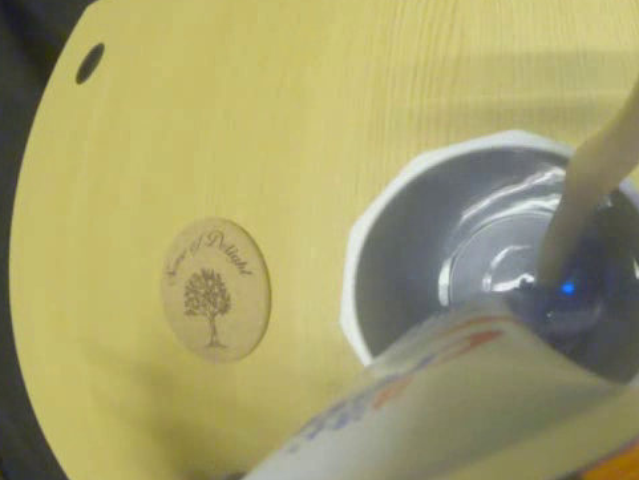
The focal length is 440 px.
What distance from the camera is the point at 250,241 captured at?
236 mm

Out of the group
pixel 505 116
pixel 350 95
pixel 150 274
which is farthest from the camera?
pixel 150 274

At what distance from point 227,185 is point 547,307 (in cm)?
19.0

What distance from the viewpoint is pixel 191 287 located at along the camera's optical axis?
0.256 metres

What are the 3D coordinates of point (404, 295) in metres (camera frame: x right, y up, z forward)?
(0.032, -0.025, 0.164)

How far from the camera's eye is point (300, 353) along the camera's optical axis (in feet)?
0.709

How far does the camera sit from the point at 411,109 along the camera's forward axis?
0.203m

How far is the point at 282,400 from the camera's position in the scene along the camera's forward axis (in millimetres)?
220

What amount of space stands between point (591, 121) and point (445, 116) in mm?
71

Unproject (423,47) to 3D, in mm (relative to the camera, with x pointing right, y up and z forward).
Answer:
(49, 117, 205)

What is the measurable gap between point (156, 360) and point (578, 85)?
318 millimetres

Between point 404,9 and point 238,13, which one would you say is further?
point 238,13

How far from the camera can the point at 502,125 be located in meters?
0.179

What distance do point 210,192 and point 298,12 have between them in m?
0.144

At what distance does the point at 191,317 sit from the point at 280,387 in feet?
0.241

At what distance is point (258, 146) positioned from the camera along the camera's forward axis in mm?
246

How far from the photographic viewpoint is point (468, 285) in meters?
0.166

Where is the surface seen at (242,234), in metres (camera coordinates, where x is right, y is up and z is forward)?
(-0.044, 0.002, 0.239)

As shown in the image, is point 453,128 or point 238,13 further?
point 238,13

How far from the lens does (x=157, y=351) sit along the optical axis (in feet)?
0.899

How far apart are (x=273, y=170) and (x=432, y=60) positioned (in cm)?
11.0

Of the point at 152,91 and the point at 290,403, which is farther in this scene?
the point at 152,91

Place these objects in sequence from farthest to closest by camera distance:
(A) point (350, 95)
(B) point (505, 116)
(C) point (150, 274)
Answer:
(C) point (150, 274)
(A) point (350, 95)
(B) point (505, 116)
